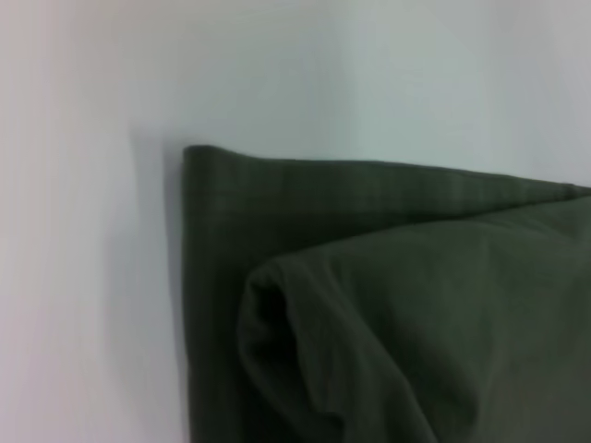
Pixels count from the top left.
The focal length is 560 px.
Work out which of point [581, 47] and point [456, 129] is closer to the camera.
point [456, 129]
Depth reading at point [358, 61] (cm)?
25.8
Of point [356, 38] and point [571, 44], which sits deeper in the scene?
point [571, 44]
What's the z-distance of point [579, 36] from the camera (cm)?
41.6
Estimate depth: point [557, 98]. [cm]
38.1
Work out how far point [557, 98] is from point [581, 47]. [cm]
6.7
